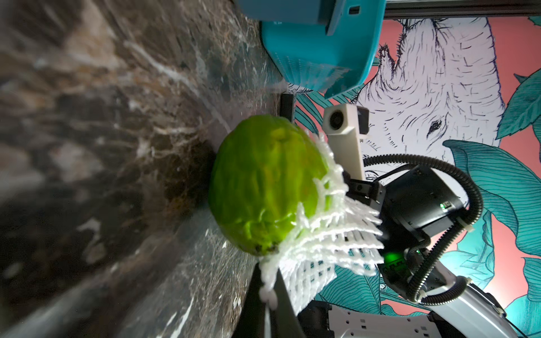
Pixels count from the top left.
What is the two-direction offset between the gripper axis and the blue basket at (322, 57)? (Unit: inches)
2.2 inches right, 3.6 inches up
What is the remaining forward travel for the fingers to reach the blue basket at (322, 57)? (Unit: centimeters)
approx. 14.9 centimeters
